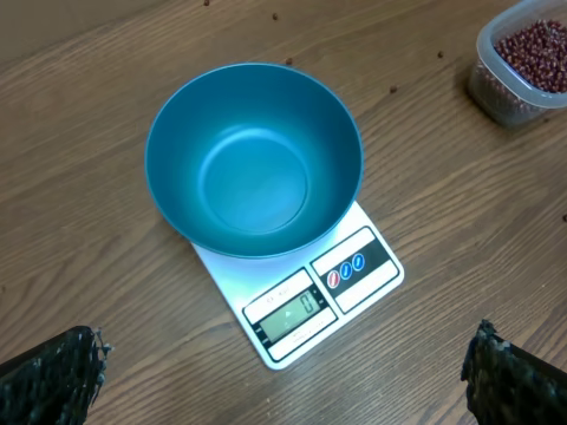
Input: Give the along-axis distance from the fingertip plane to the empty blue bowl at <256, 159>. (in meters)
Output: Looking down the gripper's axis, the fingertips are behind the empty blue bowl at <256, 159> by 0.28 meters.
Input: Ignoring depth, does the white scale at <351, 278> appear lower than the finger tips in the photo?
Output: No.
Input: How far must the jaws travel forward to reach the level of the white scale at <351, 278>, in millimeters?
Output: Along where the gripper points, the separation between its tips and the white scale at <351, 278> is 218 millimeters.
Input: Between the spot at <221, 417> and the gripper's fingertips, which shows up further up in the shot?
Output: The gripper's fingertips are further up in the shot.
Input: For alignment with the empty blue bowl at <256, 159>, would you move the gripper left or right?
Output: Relative to the end effector, the empty blue bowl at <256, 159> falls on the left.
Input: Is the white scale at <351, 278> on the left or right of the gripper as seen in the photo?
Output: To reach the white scale at <351, 278>, the hand has to go right.
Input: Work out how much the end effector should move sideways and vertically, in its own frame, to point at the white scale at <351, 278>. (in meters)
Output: To line the gripper up with the white scale at <351, 278> in its own frame, it should move 0.06 meters to the right and 0.13 meters down.
